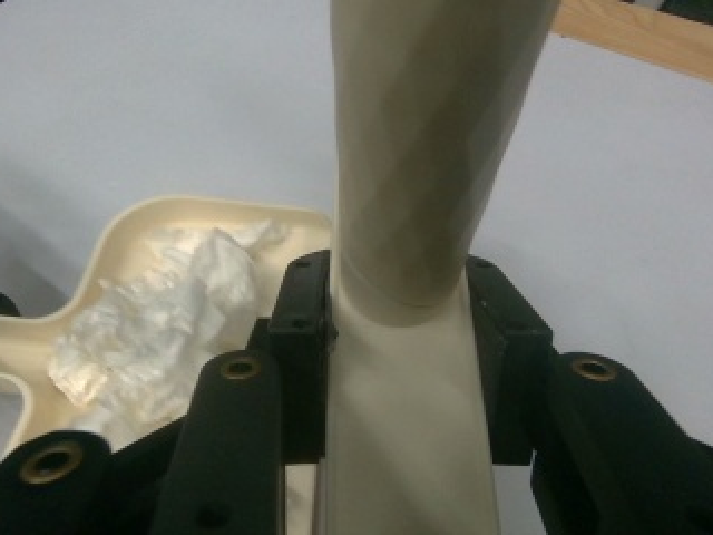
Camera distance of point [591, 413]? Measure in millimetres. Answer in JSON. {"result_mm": 63}
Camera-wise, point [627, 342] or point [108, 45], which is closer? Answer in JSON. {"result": "point [627, 342]"}
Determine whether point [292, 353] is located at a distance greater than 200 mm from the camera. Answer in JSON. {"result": false}
